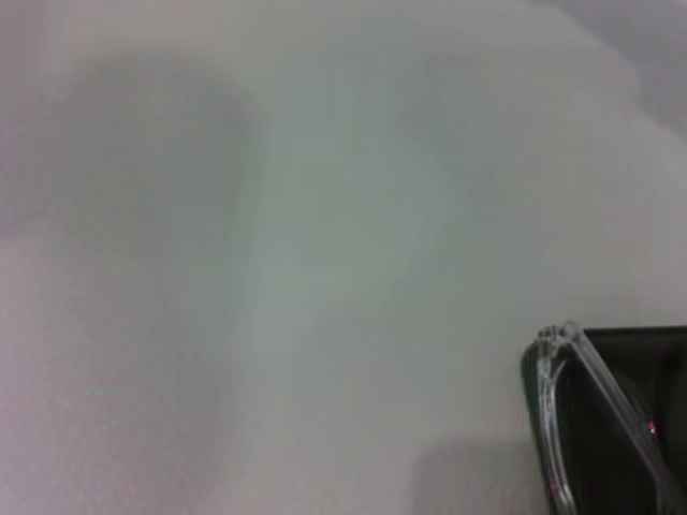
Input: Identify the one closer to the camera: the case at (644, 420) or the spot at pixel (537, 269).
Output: case at (644, 420)
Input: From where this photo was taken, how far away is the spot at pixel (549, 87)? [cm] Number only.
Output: 28.4
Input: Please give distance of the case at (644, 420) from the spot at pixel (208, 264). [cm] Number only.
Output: 14.6
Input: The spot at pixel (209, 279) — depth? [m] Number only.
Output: 0.218
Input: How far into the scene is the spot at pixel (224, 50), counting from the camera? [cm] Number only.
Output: 26.7
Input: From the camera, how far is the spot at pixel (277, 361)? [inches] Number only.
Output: 8.2
